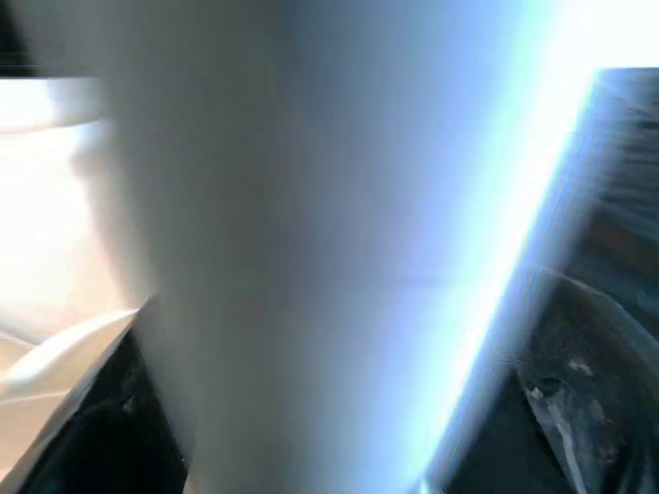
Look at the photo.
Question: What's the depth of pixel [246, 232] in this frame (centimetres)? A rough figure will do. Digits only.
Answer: 7

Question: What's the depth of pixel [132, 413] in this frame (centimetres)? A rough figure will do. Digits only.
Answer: 6

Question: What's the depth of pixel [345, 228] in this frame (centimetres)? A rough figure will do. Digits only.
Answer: 7

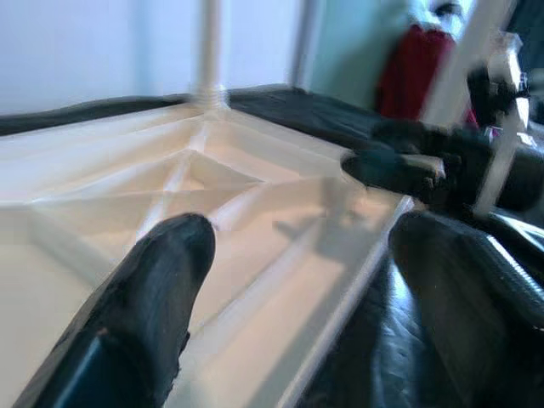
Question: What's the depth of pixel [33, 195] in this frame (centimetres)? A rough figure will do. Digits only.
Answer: 27

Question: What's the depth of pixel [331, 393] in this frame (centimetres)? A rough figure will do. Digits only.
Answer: 18

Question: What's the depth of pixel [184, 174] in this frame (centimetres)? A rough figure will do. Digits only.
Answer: 35

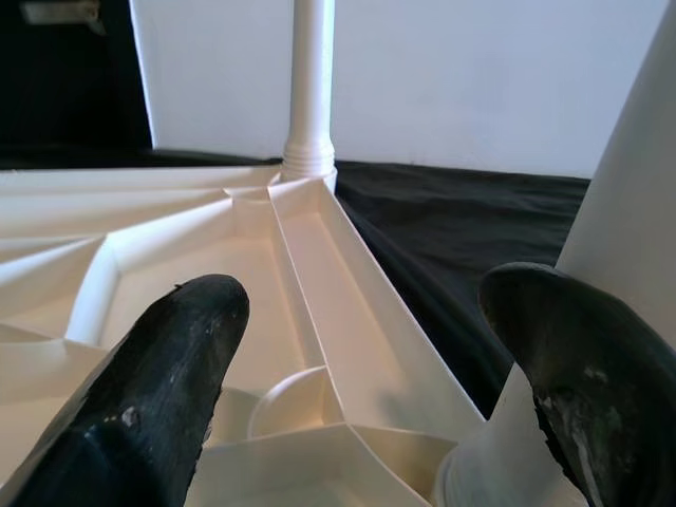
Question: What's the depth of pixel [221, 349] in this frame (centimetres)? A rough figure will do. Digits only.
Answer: 8

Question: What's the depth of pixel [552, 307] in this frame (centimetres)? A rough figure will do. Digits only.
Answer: 8

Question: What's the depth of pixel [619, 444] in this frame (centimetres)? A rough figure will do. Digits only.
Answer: 6

